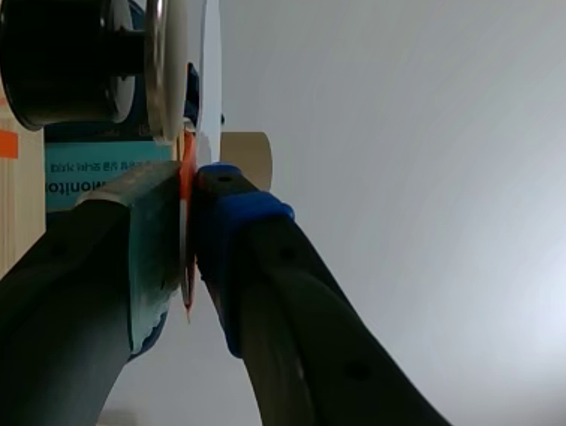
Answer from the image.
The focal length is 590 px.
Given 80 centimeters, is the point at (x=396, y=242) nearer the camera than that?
no
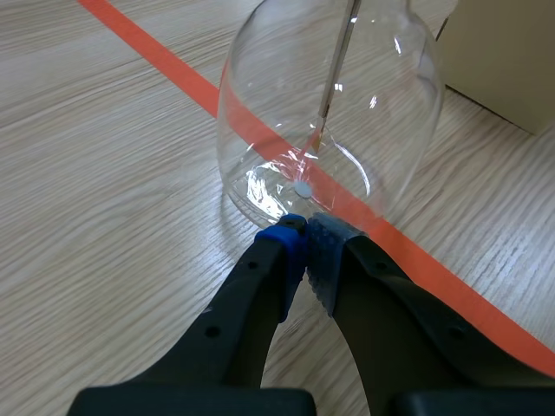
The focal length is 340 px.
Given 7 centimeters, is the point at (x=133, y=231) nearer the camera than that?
no
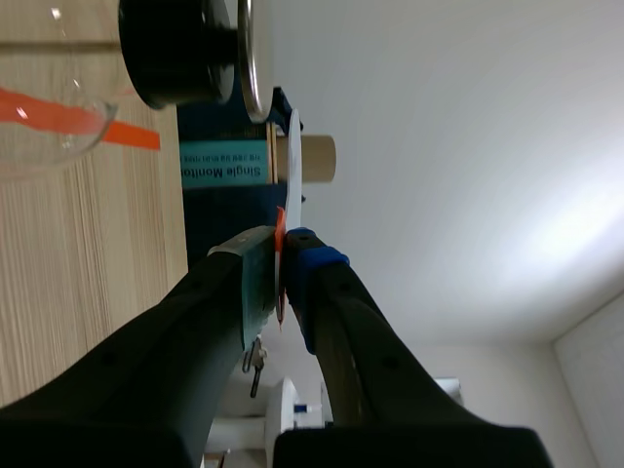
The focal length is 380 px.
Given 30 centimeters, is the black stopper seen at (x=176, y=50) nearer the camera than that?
yes
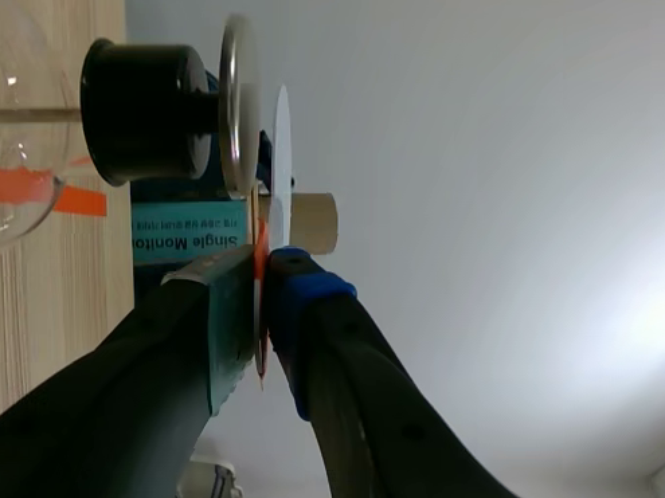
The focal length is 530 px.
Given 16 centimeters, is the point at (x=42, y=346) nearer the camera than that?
no
